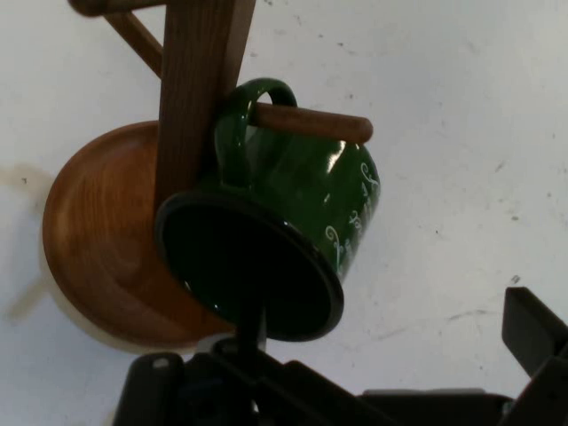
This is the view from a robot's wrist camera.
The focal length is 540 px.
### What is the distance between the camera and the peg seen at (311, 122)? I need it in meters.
Approximately 0.193 m

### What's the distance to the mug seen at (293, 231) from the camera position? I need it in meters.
Approximately 0.203 m

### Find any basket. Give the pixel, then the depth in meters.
I can't tell, because I don't see any basket.

